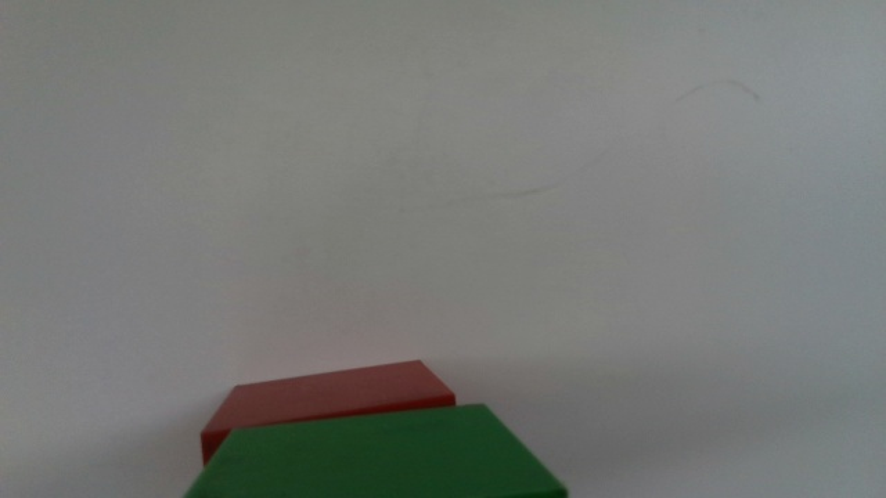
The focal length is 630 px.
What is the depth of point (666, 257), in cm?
17.4
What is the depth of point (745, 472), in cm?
18.4
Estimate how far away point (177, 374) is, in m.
0.166
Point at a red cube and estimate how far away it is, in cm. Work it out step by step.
Pixel: (326, 403)
Endpoints: (204, 429), (433, 374)
Size in pixels = √((433 - 204)² + (429 - 374)²) = 236 px
Real size ≈ 5.4 cm
Depth = focal length · real size / size in pixels = 630 · 5.4 / 236 = 14.4 cm
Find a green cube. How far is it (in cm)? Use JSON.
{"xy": [377, 457], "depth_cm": 10.6}
